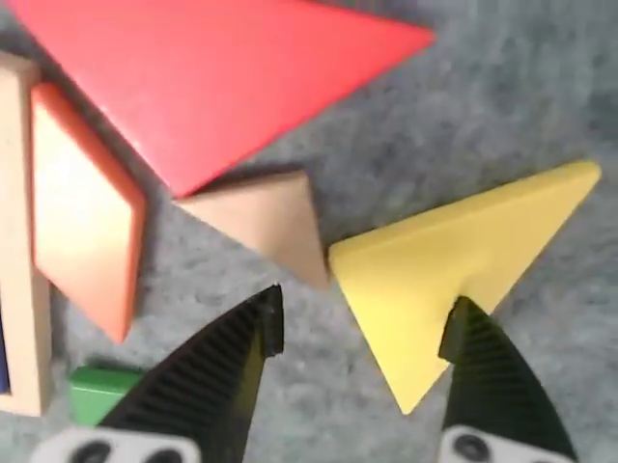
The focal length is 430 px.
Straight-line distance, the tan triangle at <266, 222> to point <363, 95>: 3.9 cm.
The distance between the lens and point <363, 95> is 10.1 cm.
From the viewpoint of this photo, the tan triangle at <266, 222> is 11.1 cm away.
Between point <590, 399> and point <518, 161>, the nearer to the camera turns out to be point <518, 161>.
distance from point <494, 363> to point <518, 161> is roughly 4.9 cm
